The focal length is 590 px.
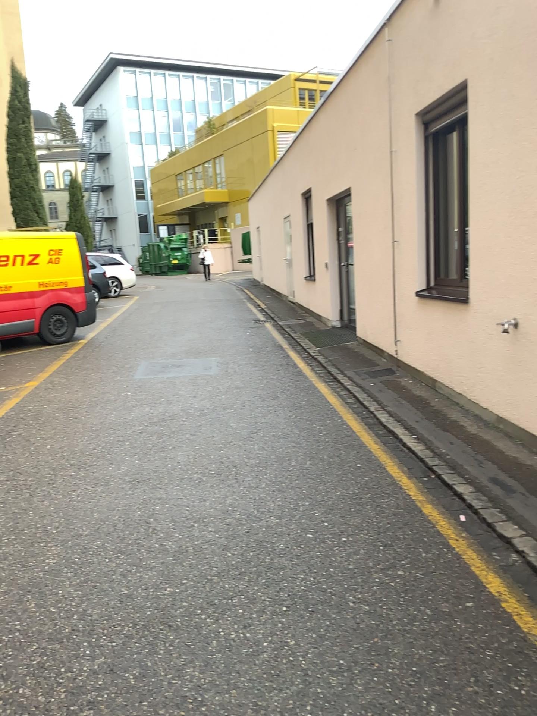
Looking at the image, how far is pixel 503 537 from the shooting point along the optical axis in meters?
3.05

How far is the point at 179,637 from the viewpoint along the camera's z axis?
7.84 ft

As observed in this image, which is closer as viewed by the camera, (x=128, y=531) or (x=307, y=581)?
(x=307, y=581)

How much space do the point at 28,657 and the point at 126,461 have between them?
2057 millimetres

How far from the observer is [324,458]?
4.27 meters

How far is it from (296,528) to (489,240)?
8.65 feet

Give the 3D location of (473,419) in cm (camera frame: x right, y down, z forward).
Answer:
(167, 56, 483)

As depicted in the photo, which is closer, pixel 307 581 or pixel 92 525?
pixel 307 581

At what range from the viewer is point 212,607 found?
2578mm

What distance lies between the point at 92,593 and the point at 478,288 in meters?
3.54

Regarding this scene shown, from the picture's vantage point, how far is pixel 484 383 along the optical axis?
187 inches

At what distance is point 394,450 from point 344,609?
6.42 ft

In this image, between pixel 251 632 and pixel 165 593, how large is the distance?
0.49 meters

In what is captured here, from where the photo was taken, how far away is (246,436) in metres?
4.77

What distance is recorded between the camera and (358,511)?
136 inches

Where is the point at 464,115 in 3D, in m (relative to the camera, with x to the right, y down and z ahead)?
(1.59, -1.90, 4.78)

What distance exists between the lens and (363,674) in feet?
7.07

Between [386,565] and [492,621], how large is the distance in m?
0.57

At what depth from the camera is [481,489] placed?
3.62 m

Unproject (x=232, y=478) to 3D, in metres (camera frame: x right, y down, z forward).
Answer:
(-0.24, 0.86, 3.98)
